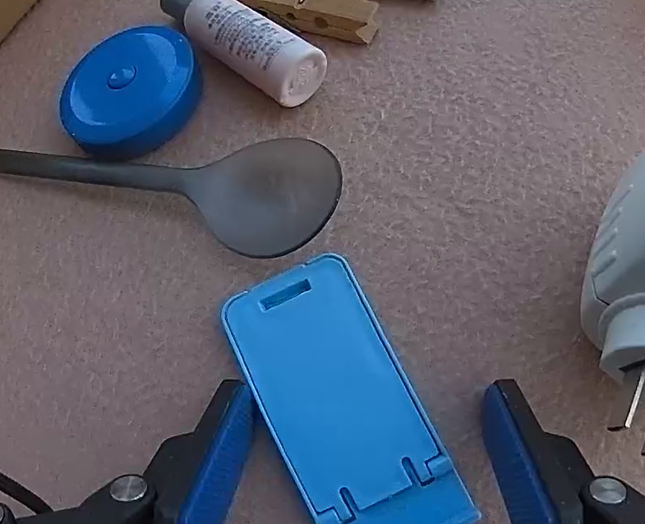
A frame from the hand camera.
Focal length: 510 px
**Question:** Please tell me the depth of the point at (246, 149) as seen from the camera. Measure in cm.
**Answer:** About 14.0 cm

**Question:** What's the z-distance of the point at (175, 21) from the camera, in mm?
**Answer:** About 170 mm

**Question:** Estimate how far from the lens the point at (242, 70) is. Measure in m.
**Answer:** About 0.144 m

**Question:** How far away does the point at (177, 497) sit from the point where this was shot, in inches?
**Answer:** About 3.0 in

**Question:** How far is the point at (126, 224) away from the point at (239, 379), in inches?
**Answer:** About 2.3 in

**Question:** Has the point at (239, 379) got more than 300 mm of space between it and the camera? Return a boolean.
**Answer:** False

